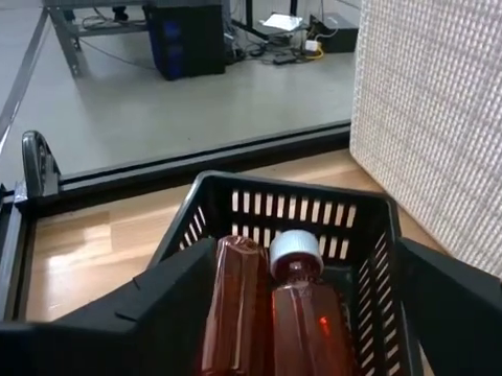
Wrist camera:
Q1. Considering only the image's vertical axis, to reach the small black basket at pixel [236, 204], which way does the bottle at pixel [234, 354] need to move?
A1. up

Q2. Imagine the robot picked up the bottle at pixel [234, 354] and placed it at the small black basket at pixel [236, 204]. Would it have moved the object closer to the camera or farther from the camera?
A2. farther

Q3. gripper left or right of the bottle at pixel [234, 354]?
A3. right

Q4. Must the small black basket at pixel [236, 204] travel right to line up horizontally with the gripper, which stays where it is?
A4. yes

